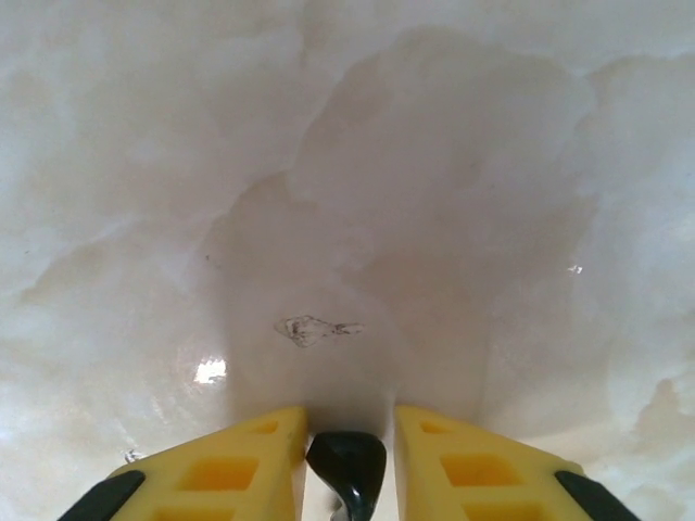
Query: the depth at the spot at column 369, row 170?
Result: 2.8 inches.
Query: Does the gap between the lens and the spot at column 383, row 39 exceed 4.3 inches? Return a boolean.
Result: False
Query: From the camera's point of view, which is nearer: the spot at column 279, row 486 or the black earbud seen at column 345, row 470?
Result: The spot at column 279, row 486.
